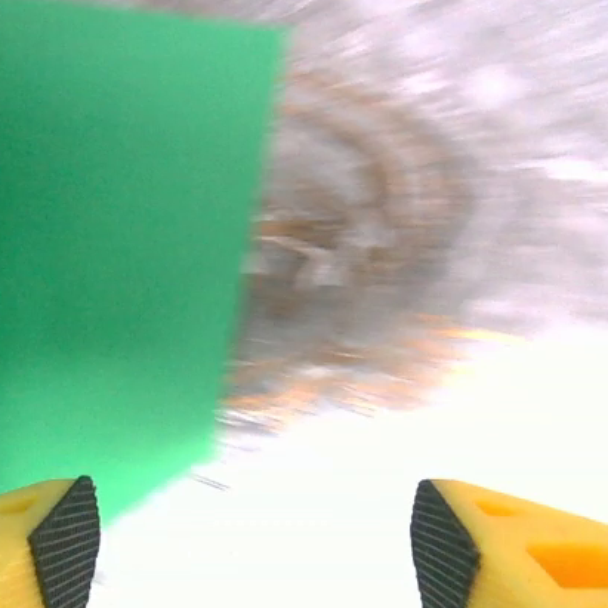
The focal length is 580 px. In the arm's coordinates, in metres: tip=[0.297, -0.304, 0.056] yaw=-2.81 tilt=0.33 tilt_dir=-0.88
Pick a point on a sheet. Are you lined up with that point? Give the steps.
Sheet: pixel (33, 247)
Going straight down, the gripper lands at: (274, 421)
Gap right in the picture ≈ -0.054 m
Gap up in the picture ≈ 0.039 m
Picture right, in the arm's axes = (cos(yaw), sin(yaw)) = (cos(-2.81), sin(-2.81)) = (-0.946, -0.326)
Picture up, in the arm's axes = (-sin(yaw), cos(yaw)) = (0.326, -0.946)
Move = gap right × picture right + gap up × picture up = -0.054 × (-0.946, -0.326) + 0.039 × (0.326, -0.946) = (0.064, -0.019) m
Goal = tip + move = (0.297, -0.304) + (0.064, -0.019) = (0.361, -0.323) m
Length of the move = √(0.064² + (-0.019)²) = 0.067 m
Lined up (within 0.02 m)? 0.067 ≥ 0.02, so no
